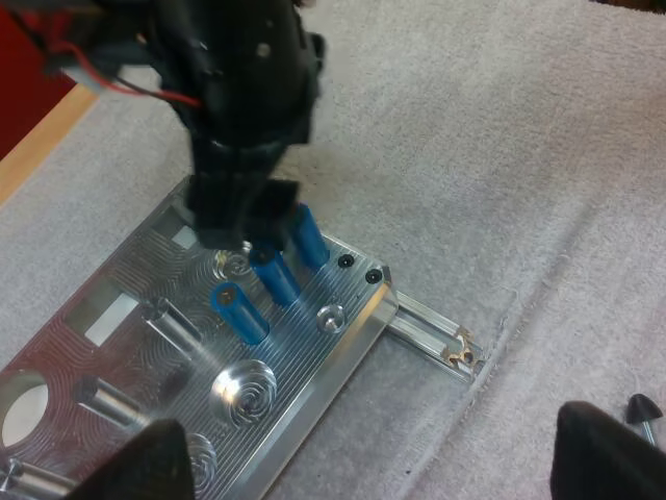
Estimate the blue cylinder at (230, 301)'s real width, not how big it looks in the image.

About 17 millimeters.

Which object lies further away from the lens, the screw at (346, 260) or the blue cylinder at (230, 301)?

The screw.

